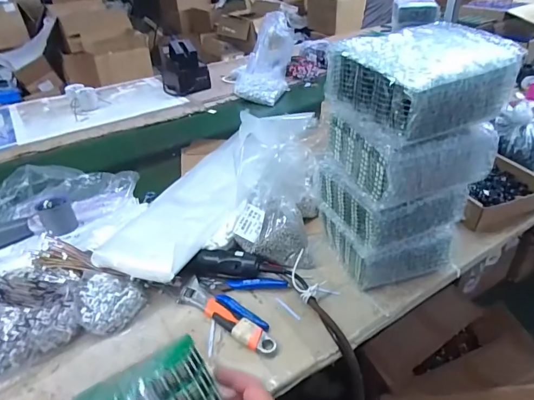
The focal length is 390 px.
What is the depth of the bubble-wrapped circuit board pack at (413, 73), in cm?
45.6
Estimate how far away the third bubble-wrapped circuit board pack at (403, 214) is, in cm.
56.5
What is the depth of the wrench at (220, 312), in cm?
53.1
